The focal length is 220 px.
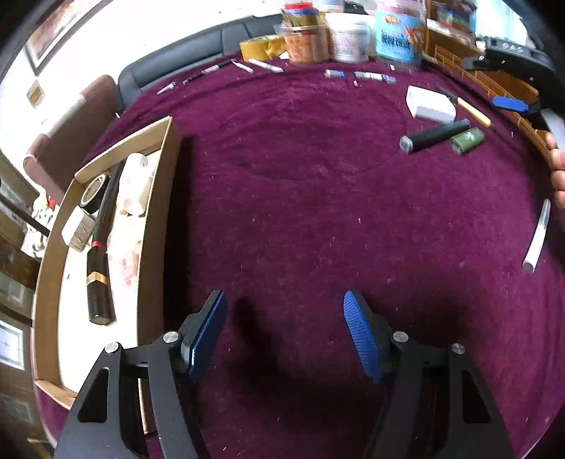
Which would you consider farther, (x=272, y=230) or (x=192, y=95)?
(x=192, y=95)

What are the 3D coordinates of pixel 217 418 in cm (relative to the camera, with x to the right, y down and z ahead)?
(-4.1, 11.1, 9.5)

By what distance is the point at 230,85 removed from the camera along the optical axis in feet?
0.972

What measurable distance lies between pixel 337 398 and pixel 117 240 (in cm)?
22.5

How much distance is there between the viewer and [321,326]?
117 mm

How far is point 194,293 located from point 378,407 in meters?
0.139

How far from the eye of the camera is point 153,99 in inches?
14.27

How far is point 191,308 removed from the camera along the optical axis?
13.2cm

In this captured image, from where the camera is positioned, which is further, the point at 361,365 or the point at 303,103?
the point at 303,103

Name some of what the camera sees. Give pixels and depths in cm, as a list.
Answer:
- maroon cloth (300, 212): 15.5 cm
- cardboard box (162, 198): 16.3 cm

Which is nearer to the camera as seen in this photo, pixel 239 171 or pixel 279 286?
pixel 279 286

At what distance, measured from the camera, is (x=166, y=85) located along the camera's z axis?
1.309ft

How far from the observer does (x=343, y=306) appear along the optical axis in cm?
12.1

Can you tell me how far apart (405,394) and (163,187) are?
209mm

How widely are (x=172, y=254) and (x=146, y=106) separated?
429 millimetres

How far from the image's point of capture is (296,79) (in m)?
0.271

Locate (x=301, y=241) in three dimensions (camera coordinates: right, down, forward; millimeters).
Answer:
(12, 2, 145)

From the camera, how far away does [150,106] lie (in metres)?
0.335
